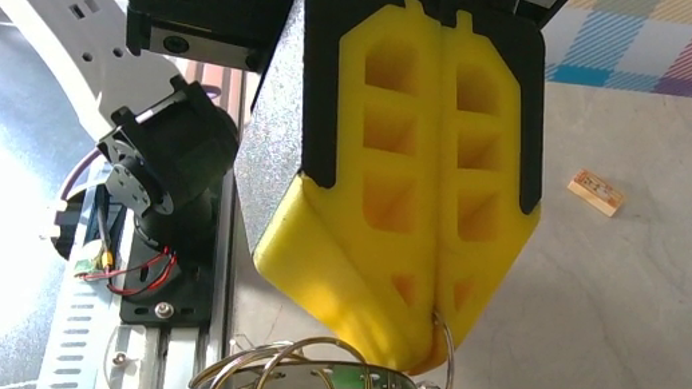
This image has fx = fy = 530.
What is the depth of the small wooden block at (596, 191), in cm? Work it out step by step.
Actual size ~ 6.1 cm
Endpoints: (574, 176), (619, 207)
Size in pixels = sqrt((619 - 574)**2 + (207 - 176)**2) = 55 px
Depth = focal length * actual size / size in pixels = 530 * 6.1 / 55 = 58.8 cm
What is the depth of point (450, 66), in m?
0.099
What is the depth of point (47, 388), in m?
0.388
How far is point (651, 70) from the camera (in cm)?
79.1
